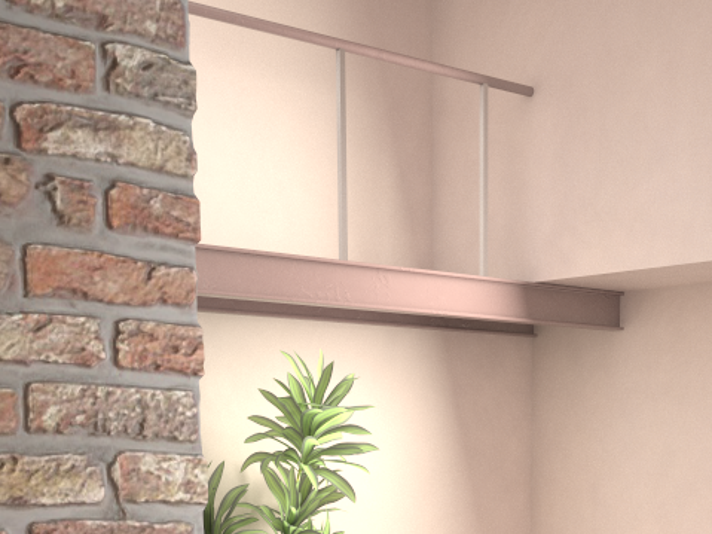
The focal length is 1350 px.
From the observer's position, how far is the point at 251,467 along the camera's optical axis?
690 centimetres

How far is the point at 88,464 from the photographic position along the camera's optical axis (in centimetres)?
164

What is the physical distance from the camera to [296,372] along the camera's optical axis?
645 cm

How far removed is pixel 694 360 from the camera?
23.4 feet

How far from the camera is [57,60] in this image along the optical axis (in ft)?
5.53

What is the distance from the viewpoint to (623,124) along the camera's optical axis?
6.79m

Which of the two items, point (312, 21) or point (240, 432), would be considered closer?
point (240, 432)

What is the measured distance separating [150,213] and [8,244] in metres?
0.18

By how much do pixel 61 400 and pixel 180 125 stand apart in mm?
375

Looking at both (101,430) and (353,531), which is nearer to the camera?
(101,430)

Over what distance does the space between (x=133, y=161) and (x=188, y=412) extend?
30 centimetres

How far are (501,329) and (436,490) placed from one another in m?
1.04

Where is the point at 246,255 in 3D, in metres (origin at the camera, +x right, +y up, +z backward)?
(-0.47, 0.03, -6.19)

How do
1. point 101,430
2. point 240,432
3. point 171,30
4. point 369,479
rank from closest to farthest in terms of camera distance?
point 101,430
point 171,30
point 240,432
point 369,479

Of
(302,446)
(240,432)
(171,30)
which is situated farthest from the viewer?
(240,432)

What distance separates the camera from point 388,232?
7.70 metres

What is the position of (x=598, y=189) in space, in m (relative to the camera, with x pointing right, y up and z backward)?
(1.19, 0.37, -6.88)

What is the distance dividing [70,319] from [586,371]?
250 inches

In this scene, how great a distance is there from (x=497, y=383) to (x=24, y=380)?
6462 mm

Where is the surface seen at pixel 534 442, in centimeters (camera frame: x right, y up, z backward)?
(105, -101, -805)

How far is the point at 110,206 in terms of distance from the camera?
67.1 inches

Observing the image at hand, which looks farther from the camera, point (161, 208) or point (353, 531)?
point (353, 531)

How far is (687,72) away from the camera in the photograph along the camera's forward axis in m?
6.50
